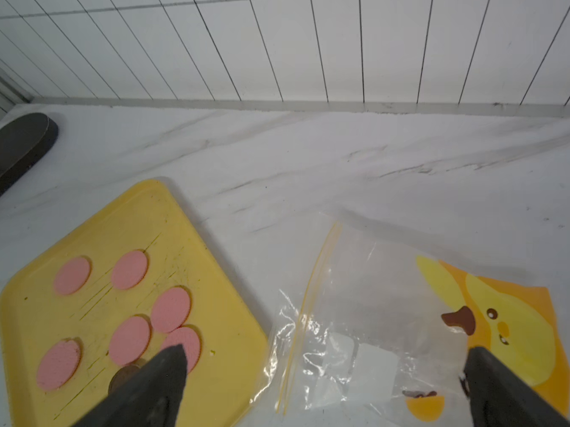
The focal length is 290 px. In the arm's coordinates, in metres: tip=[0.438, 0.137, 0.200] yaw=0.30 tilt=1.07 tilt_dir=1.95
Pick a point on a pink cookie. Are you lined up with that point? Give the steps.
Pink cookie: at (60, 361)
Going straight down, the gripper lands at: (357, 391)
Error right in the image ≈ -0.303 m
Error up in the image ≈ 0.023 m
Image right, in the arm's axes = (cos(yaw), sin(yaw)) = (cos(0.30), sin(0.30)) = (0.955, 0.296)
Image up, in the arm's axes = (-sin(yaw), cos(yaw)) = (-0.296, 0.955)
Move = error right × image right + error up × image up = -0.303 × (0.955, 0.296) + 0.023 × (-0.296, 0.955) = (-0.296, -0.068) m
Target = tip + move = (0.438, 0.137) + (-0.296, -0.068) = (0.142, 0.069) m
Distance to move = √((-0.296)² + (-0.068)²) = 0.304 m
Lined up (within 0.02 m)? 0.304 ≥ 0.02, so no
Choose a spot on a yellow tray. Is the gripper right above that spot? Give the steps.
Yellow tray: at (145, 222)
Going straight down, the gripper lands at: (357, 391)
Error right in the image ≈ -0.263 m
Error up in the image ≈ 0.174 m
Image right, in the arm's axes = (cos(yaw), sin(yaw)) = (cos(0.30), sin(0.30)) = (0.955, 0.296)
Image up, in the arm's axes = (-sin(yaw), cos(yaw)) = (-0.296, 0.955)
Move = error right × image right + error up × image up = -0.263 × (0.955, 0.296) + 0.174 × (-0.296, 0.955) = (-0.303, 0.088) m
Target = tip + move = (0.438, 0.137) + (-0.303, 0.088) = (0.135, 0.225) m
Distance to move = √((-0.303)² + 0.088²) = 0.316 m
Lined up (within 0.02 m)? 0.316 ≥ 0.02, so no
